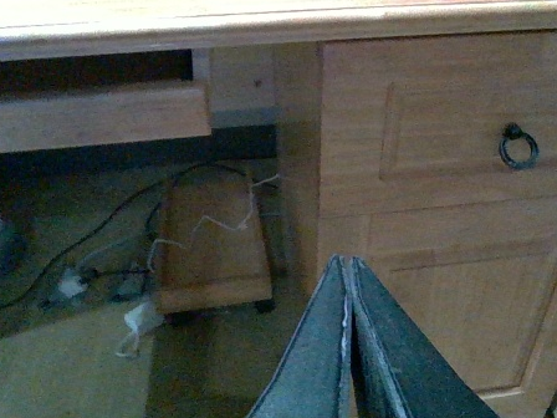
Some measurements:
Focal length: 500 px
Q: In 3D, how far are the fingertips from the drawer located at (418, 111)?
A: 16.0 inches
